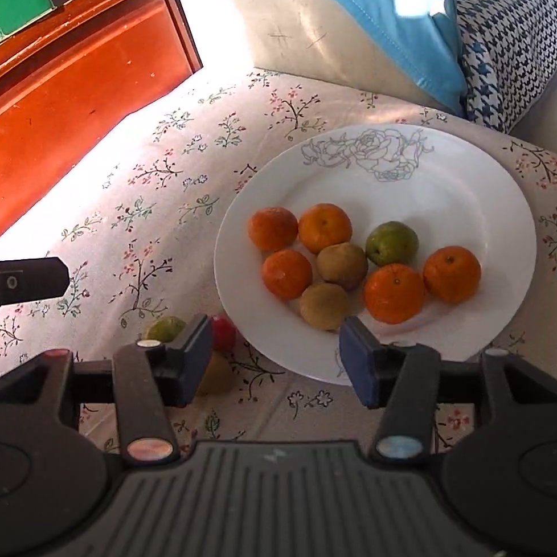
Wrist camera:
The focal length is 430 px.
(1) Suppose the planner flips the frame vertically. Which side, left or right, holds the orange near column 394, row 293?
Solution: right
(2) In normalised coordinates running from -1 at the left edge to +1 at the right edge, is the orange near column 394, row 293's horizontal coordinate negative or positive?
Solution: positive
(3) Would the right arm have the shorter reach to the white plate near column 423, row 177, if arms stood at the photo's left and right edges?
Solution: yes
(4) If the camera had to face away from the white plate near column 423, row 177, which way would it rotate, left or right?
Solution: left
